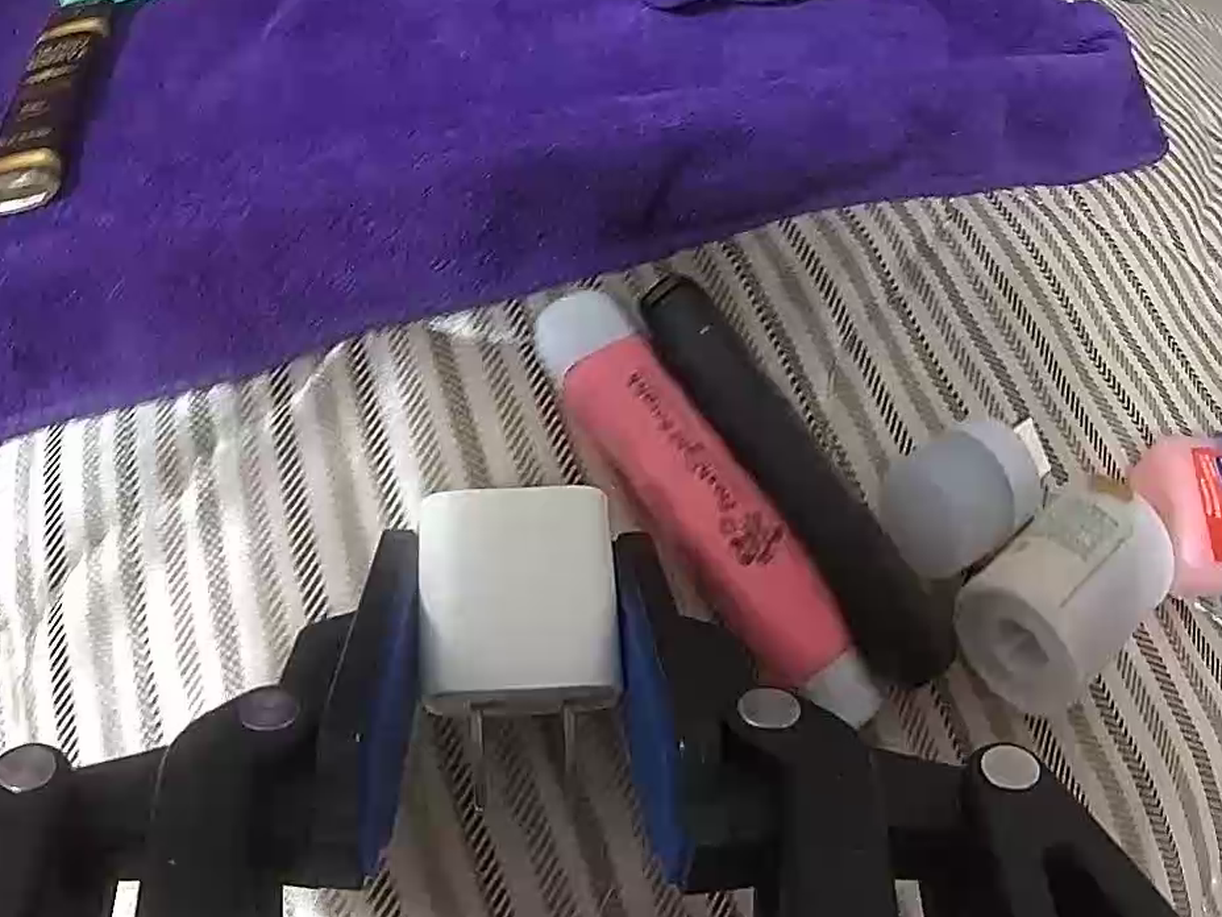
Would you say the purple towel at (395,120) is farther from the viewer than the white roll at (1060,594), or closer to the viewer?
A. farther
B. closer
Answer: A. farther
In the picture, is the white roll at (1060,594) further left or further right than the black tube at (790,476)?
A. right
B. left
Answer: A. right
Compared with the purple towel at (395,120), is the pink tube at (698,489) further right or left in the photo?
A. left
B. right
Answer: B. right
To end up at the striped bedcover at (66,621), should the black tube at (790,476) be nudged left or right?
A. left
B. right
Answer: A. left
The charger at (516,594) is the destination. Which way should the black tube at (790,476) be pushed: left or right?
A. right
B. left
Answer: B. left
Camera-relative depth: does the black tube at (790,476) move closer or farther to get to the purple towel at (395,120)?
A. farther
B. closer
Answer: A. farther
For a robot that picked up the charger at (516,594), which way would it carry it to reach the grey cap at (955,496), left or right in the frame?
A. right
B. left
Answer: A. right
